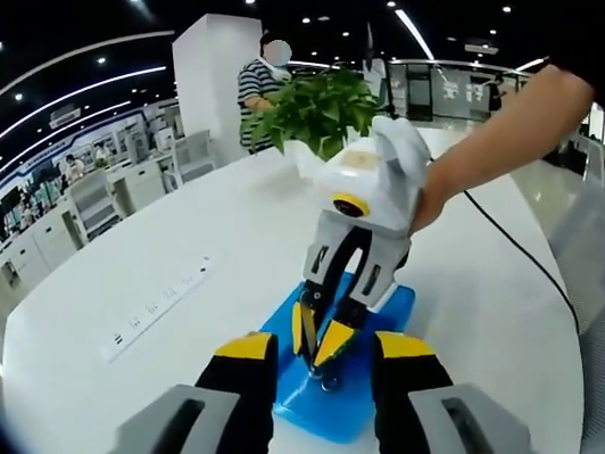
* **more distant: the surface at [514, 239] or the surface at [305, 132]:** surface at [305, 132]
* **more distant: the surface at [299, 26] or the surface at [308, 211]:** surface at [299, 26]
* **more distant: the surface at [264, 310] or the surface at [306, 421]:** surface at [264, 310]
